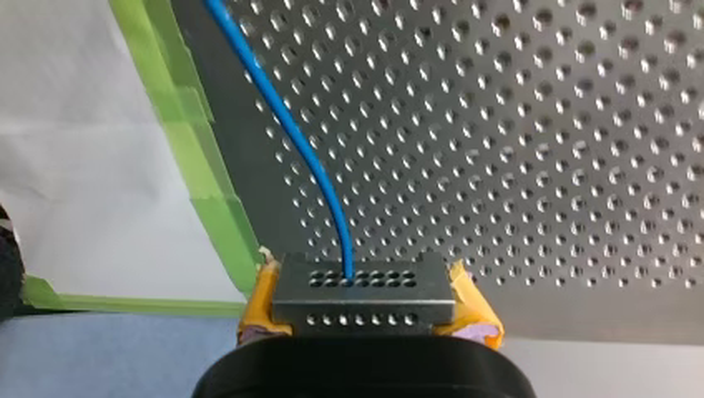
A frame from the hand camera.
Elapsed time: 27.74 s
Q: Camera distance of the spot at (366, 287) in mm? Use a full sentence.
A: The depth of the spot at (366, 287) is 124 millimetres.
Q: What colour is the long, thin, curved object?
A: Bright blue
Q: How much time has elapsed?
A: The elapsed time is 27.74 s.
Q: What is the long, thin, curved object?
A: It is a cable.
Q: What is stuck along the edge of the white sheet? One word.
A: Tape
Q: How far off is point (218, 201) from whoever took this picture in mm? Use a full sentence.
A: From the viewpoint of this photo, point (218, 201) is 390 millimetres away.
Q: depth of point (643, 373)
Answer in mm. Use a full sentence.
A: Looking through the camera, point (643, 373) is about 398 millimetres away.
